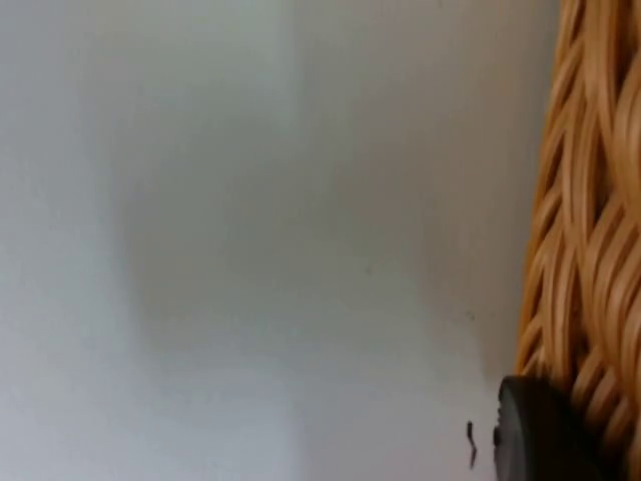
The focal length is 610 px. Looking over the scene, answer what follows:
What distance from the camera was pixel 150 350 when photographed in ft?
0.36

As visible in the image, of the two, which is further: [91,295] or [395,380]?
[395,380]

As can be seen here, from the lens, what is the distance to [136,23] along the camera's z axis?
0.09 metres

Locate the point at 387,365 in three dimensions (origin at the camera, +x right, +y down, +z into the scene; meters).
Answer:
(0.013, 0.023, 0.125)

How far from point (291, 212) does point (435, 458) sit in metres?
0.07

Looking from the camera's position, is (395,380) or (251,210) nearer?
(251,210)

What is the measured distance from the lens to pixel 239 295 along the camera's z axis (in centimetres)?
11.2

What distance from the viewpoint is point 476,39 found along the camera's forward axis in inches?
4.24

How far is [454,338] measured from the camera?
0.419ft

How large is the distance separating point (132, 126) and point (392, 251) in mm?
51

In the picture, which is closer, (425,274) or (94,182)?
(94,182)

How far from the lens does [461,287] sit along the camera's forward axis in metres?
0.12

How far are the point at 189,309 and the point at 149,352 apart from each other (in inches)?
0.42

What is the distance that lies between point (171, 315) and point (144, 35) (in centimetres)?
4.7

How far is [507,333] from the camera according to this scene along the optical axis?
0.13m

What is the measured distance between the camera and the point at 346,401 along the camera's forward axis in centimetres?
12.6

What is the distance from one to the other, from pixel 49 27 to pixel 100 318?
0.154 feet

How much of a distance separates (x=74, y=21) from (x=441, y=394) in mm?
98

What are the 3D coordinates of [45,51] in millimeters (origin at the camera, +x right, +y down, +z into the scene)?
(-41, -29, 91)

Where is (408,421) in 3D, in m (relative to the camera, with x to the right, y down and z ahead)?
(0.018, 0.036, 0.132)

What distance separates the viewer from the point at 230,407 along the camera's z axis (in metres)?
0.12
